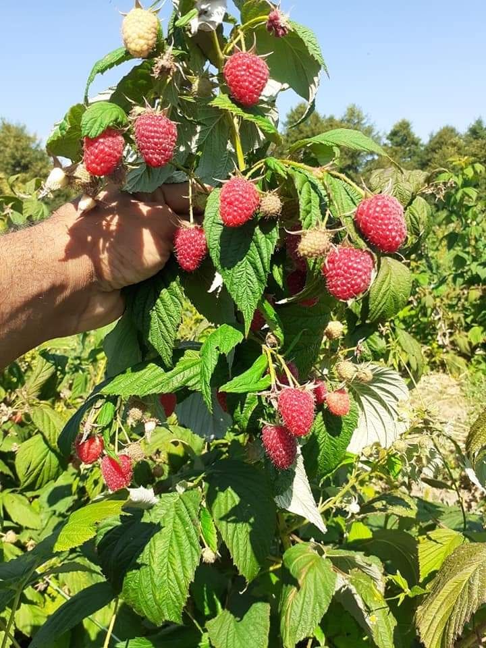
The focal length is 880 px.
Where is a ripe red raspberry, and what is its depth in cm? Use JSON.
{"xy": [382, 222], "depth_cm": 42.0}
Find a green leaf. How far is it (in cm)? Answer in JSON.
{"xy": [241, 256], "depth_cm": 44.6}
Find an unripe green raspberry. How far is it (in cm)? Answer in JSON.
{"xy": [140, 32], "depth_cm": 43.1}
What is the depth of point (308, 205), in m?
0.429
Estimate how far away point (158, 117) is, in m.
0.440
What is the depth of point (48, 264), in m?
0.567
